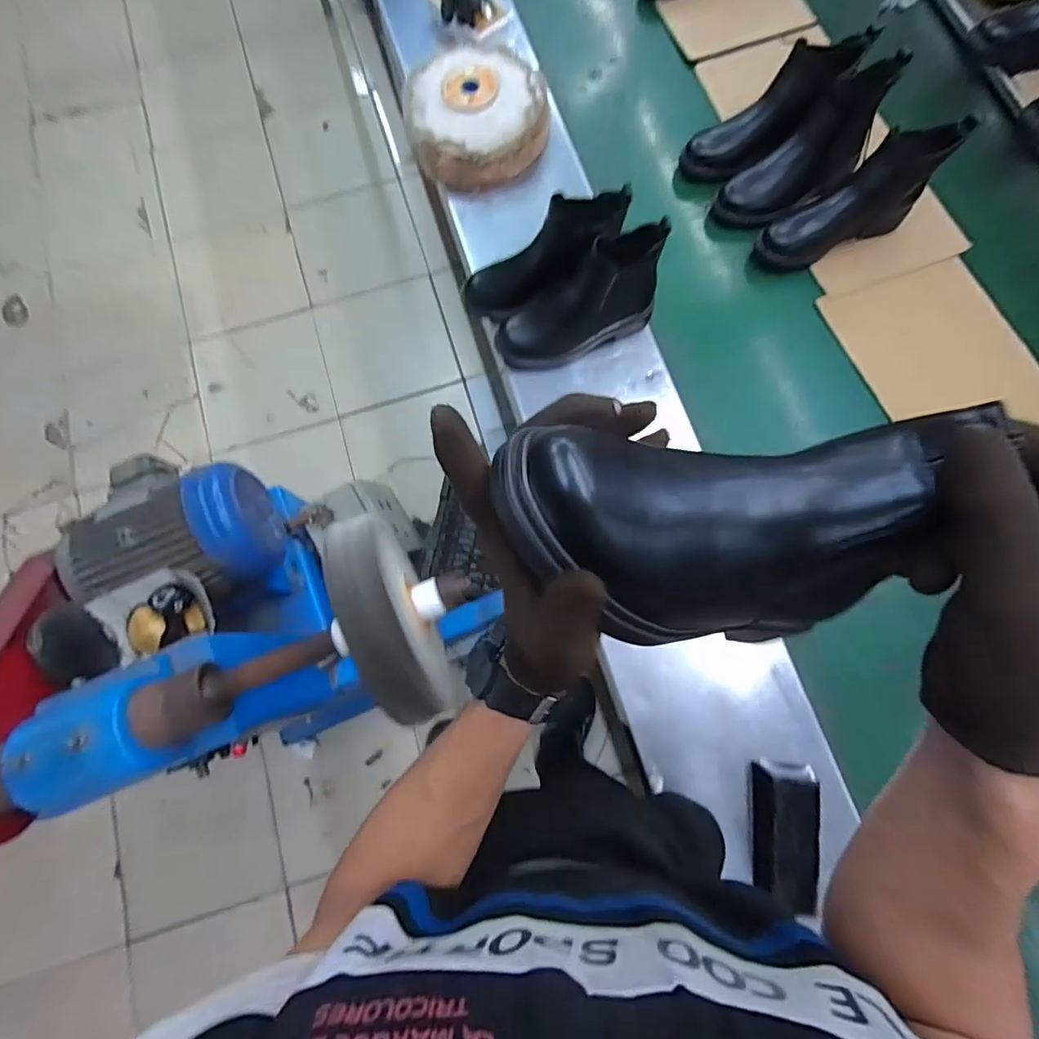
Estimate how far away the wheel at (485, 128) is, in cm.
82.7
